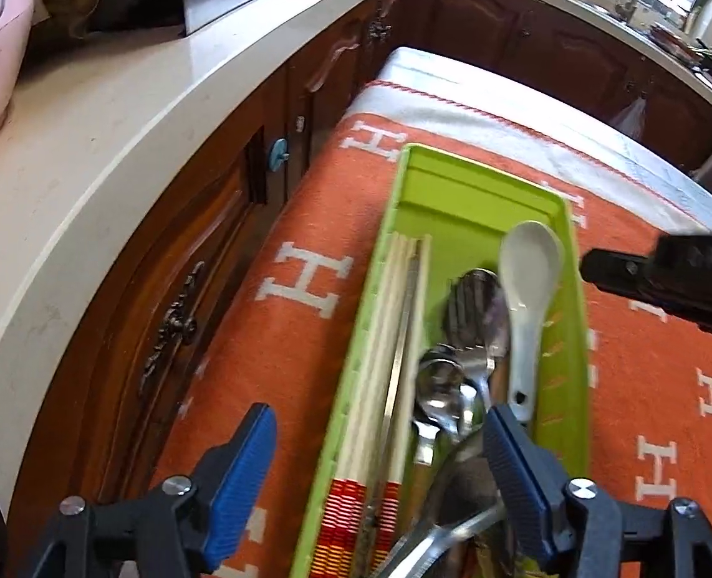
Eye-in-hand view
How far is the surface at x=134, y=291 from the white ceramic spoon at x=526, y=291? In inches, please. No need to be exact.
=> About 10 inches
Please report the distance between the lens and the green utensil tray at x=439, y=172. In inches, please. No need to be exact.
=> About 9 inches
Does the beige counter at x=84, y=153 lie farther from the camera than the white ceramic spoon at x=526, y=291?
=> No
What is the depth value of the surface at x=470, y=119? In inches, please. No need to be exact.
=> About 14 inches
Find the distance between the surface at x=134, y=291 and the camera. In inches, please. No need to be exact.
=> About 8 inches
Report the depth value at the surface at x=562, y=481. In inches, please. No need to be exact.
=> About 3 inches
